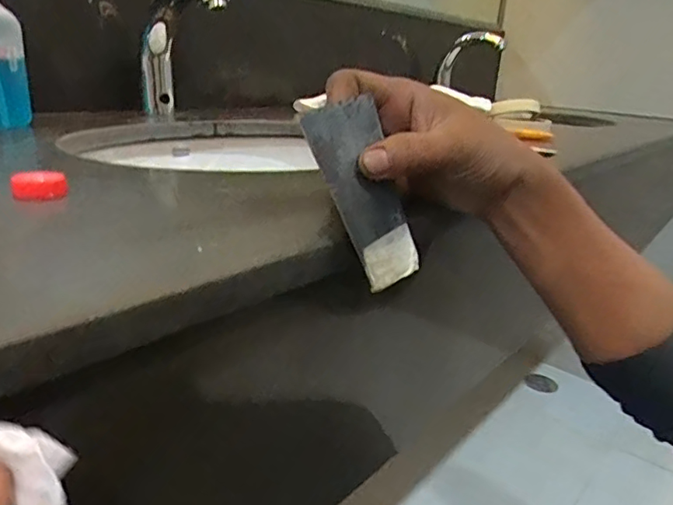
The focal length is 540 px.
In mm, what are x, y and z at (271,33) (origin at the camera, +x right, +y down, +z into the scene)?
(-126, -423, 1039)

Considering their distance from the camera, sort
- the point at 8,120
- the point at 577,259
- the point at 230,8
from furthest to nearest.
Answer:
the point at 230,8 → the point at 8,120 → the point at 577,259

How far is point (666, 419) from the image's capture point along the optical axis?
401mm

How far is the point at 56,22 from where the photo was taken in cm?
67.0

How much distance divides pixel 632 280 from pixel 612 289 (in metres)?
0.014

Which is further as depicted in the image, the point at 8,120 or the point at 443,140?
the point at 8,120

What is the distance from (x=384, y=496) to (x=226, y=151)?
0.838 metres

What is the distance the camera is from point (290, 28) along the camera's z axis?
1024mm

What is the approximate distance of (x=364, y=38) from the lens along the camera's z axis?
3.374 feet

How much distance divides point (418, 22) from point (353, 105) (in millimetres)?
981

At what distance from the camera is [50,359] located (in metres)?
0.176

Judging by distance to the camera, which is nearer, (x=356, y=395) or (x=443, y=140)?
(x=443, y=140)

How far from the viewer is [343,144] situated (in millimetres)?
279

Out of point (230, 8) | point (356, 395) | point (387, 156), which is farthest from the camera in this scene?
point (230, 8)

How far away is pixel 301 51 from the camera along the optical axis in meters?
1.058

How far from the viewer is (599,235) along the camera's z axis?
1.176 feet

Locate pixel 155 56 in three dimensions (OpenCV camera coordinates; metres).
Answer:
(-0.240, -0.261, 0.714)

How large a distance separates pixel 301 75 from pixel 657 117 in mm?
911

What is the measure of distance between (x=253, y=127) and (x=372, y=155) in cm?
52.1

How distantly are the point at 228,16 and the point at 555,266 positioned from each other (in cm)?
88.2

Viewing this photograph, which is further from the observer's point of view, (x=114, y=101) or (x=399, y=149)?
(x=114, y=101)

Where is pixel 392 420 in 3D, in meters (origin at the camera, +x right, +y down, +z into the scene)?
(0.070, 0.209, 0.668)

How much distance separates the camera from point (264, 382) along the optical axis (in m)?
0.719
